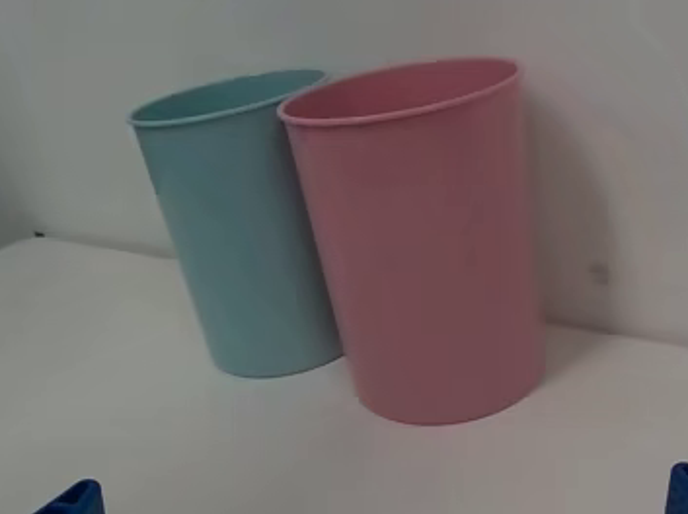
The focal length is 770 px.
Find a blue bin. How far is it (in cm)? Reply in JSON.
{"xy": [244, 226], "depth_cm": 57.5}
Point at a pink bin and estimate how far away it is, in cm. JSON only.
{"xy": [425, 234], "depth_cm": 47.3}
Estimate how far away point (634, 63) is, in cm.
50.6
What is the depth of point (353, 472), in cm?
50.3
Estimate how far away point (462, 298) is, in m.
0.493
